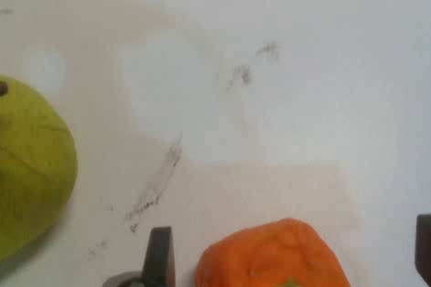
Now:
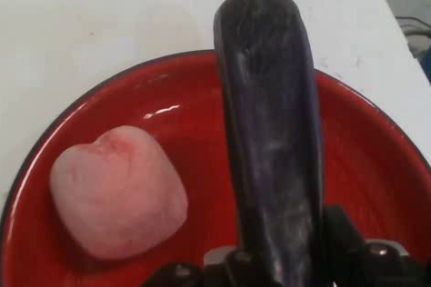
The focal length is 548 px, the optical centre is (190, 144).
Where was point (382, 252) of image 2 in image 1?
on the gripper
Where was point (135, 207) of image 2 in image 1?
out of view
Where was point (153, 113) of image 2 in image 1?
out of view
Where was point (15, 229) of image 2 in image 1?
out of view
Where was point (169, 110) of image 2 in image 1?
out of view
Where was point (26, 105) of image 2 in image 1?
out of view
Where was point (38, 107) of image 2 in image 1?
out of view
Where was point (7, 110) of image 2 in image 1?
out of view
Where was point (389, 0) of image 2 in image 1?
out of view
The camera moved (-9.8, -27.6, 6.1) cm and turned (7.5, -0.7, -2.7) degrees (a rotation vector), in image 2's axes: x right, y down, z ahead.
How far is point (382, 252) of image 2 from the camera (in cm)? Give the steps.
In image 1: it moves with the camera, so can't triangulate
Depth by eye ≈ 13.8 cm
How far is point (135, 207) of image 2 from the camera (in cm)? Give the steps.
In image 1: out of view, so can't triangulate
Depth by eye ≈ 27.2 cm
